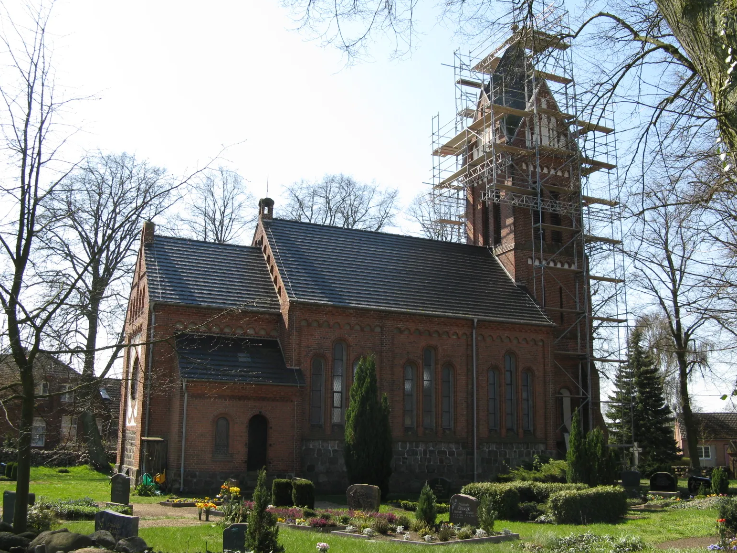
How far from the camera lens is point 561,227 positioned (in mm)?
32708

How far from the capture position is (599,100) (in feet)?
26.0

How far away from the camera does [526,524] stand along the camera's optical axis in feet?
58.5

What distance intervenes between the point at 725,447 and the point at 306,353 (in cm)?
4437

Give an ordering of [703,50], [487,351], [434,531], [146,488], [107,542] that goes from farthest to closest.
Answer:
[487,351] > [146,488] > [434,531] > [107,542] > [703,50]

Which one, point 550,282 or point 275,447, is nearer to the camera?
point 275,447

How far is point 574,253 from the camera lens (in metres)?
33.6

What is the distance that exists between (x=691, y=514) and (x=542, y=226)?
1596 cm

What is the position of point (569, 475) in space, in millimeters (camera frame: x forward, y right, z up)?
(23330, 6691, -6627)

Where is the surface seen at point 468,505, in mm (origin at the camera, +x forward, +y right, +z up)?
(16017, 2295, -5227)

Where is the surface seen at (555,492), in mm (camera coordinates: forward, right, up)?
(20002, 5342, -6145)

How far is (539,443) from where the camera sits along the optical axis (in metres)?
29.0

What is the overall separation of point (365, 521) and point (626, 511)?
8.93 metres

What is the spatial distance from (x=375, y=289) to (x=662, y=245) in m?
15.6

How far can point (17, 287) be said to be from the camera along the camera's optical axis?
34.2 ft

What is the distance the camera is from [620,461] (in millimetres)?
32049

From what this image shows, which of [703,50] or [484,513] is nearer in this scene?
[703,50]

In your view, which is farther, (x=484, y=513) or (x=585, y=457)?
(x=585, y=457)

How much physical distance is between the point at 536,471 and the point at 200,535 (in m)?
15.1

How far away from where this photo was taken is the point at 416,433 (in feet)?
87.7

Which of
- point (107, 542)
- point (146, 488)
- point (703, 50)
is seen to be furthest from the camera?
point (146, 488)

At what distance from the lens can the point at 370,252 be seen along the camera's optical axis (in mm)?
30379

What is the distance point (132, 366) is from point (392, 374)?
32.6 feet
